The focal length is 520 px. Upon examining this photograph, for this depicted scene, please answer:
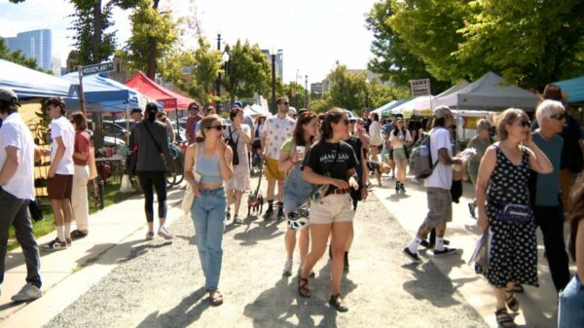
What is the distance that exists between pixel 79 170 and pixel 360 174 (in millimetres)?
4186

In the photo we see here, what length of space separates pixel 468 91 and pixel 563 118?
1004 centimetres

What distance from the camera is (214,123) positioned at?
15.9ft

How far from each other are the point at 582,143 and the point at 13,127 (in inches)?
212

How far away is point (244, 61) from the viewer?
5400 centimetres

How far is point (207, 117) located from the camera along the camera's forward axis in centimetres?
490

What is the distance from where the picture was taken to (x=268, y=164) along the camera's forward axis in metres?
8.66

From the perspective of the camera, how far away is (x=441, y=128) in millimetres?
6023

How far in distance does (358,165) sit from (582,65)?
41.8 ft

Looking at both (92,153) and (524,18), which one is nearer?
(92,153)

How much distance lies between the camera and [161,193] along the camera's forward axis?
24.2 feet

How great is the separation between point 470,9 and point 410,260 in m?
11.3

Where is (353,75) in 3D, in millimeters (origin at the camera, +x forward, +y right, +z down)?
(64500, 7623, -10924)

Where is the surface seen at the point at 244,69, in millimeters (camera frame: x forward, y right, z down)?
(54000, -4874, -9749)

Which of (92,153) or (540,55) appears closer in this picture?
(92,153)

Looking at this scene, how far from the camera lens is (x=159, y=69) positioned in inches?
1021

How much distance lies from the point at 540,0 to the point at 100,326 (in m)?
9.32

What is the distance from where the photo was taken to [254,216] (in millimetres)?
9156

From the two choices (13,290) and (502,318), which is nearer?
(502,318)

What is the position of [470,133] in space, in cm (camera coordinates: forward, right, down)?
(2192, 749, -126)

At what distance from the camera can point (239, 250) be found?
679 centimetres

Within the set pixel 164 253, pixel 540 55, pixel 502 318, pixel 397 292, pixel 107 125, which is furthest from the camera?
pixel 107 125

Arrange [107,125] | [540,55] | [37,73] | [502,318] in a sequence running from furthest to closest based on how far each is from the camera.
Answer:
[107,125], [540,55], [37,73], [502,318]
